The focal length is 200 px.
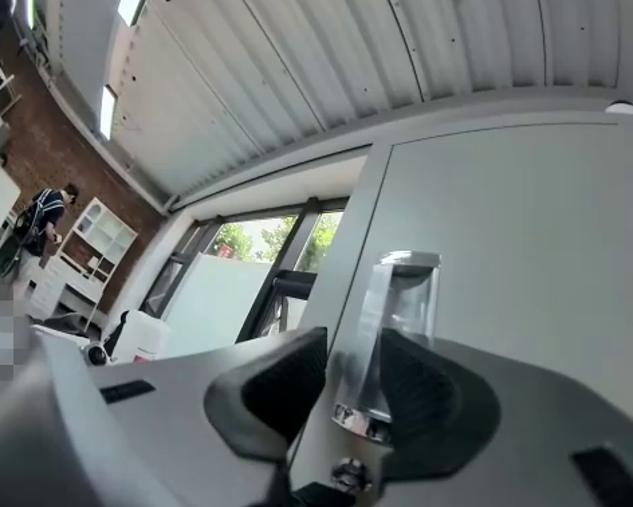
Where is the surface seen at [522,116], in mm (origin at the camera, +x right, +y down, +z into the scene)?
(211, -140, 115)

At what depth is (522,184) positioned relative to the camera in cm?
9.2

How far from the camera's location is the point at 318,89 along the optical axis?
1.080 metres

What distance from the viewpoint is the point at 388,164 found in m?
0.186

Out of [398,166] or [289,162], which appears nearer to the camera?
[398,166]

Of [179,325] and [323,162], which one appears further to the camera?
[179,325]

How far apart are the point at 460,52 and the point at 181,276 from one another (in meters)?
3.229

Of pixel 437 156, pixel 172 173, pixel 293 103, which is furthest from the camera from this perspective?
pixel 172 173

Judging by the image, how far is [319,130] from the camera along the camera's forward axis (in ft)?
4.468

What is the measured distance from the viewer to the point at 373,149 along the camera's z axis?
21.9cm

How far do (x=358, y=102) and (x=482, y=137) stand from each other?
1.278 metres

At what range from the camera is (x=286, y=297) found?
51.27 inches

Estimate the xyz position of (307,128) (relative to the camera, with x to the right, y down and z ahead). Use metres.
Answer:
(-0.092, -0.952, 1.382)

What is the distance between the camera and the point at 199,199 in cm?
282.2

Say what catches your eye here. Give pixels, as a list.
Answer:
- lock [348, 471]
- handle [396, 315]

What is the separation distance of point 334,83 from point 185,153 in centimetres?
223.1

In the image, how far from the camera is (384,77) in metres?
0.863

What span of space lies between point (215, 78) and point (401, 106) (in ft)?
4.786
